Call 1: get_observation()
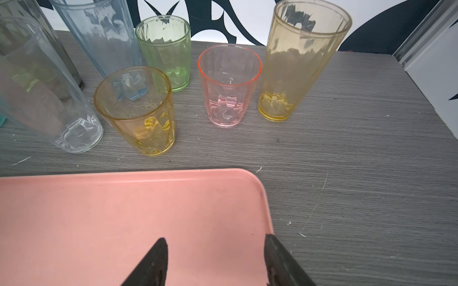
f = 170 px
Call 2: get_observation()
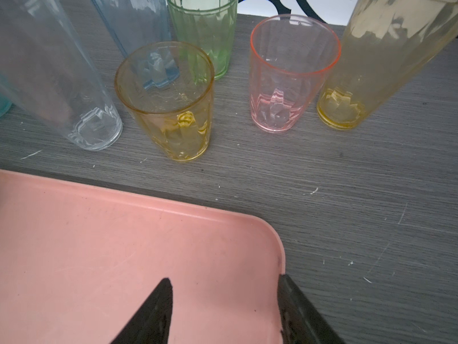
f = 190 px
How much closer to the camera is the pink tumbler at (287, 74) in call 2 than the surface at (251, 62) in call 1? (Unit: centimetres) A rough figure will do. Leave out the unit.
8
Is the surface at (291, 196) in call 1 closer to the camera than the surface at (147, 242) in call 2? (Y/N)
N
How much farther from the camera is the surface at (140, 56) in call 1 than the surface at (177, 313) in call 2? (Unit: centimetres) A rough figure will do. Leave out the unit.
11
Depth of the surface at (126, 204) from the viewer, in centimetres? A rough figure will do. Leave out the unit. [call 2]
21
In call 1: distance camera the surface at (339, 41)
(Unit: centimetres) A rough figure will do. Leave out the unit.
19
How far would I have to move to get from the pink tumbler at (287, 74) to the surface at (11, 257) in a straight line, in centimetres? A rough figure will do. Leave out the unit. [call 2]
31
